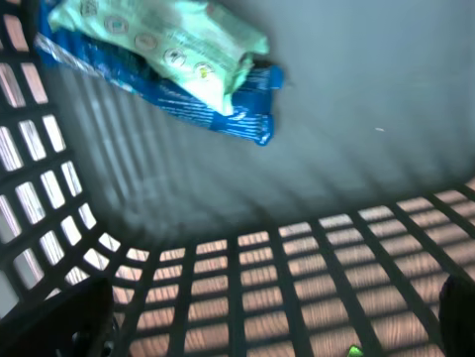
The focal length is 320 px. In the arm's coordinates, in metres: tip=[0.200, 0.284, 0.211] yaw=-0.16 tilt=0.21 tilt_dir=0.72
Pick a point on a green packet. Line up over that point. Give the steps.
Green packet: pixel (196, 44)
Where the gripper would land: (241, 151)
Offset right in the picture: about -0.029 m
Offset up in the picture: about 0.082 m
Picture right, in the arm's axes = (cos(yaw), sin(yaw)) = (cos(-0.16), sin(-0.16)) = (0.987, -0.159)
Picture up, in the arm's axes = (-sin(yaw), cos(yaw)) = (0.159, 0.987)
Move = offset right * picture right + offset up * picture up = -0.029 * (0.987, -0.159) + 0.082 * (0.159, 0.987) = (-0.016, 0.086) m
Goal = tip + move = (0.200, 0.284) + (-0.016, 0.086) = (0.184, 0.370) m
Distance to move = sqrt((-0.016)^2 + 0.086^2) = 0.087 m
Lined up before the move (within 0.02 m)? 0.087 >= 0.02, so no
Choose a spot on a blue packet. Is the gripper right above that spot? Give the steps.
Blue packet: pixel (66, 48)
Where the gripper would land: (241, 151)
Offset right in the picture: about -0.113 m
Offset up in the picture: about 0.079 m
Picture right, in the arm's axes = (cos(yaw), sin(yaw)) = (cos(-0.16), sin(-0.16)) = (0.987, -0.159)
Picture up, in the arm's axes = (-sin(yaw), cos(yaw)) = (0.159, 0.987)
Move = offset right * picture right + offset up * picture up = -0.113 * (0.987, -0.159) + 0.079 * (0.159, 0.987) = (-0.099, 0.096) m
Goal = tip + move = (0.200, 0.284) + (-0.099, 0.096) = (0.101, 0.380) m
Distance to move = sqrt((-0.099)^2 + 0.096^2) = 0.138 m
Lined up (within 0.02 m)? 0.138 >= 0.02, so no
